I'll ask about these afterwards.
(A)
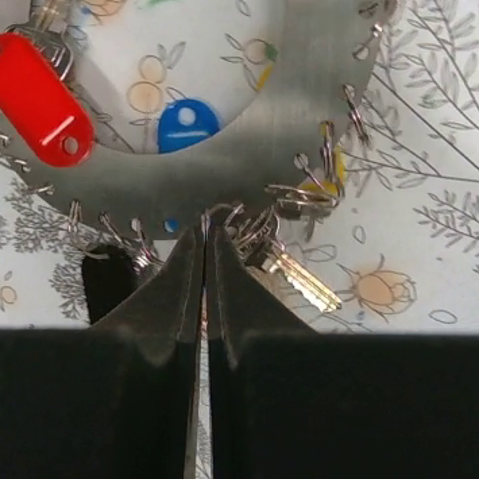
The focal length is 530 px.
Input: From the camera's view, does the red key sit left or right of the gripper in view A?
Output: left
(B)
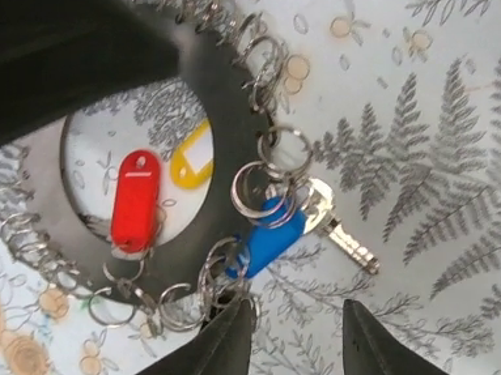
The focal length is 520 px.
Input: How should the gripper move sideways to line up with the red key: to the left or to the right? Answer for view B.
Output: left
